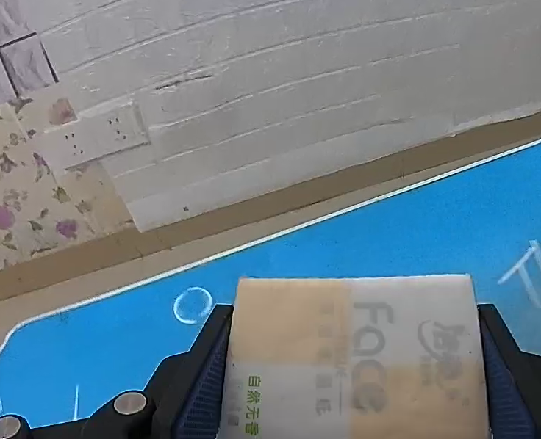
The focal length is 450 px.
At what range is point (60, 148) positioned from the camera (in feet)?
2.388

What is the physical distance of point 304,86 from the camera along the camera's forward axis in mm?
753

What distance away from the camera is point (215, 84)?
28.06 inches

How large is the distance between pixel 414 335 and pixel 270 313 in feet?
0.116

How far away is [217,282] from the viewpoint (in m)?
0.220

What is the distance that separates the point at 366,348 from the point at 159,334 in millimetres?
131

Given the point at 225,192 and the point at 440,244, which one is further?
the point at 225,192

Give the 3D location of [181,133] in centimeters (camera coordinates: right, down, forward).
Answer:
(-15.7, -14.6, 76.8)

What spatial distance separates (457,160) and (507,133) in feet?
0.471

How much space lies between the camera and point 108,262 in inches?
37.35

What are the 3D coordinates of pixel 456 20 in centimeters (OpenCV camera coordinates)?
(32.1, -35.9, 70.2)

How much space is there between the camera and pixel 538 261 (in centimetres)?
18.9

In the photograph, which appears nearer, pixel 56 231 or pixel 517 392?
pixel 517 392

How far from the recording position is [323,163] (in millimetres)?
892

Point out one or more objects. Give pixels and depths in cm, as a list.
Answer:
- tissue pack (356, 360): 10.0 cm
- blue printed counter (429, 213): 22.1 cm

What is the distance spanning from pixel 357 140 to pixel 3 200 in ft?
2.339

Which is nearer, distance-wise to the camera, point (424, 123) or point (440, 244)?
point (440, 244)

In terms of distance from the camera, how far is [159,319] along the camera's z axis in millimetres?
212
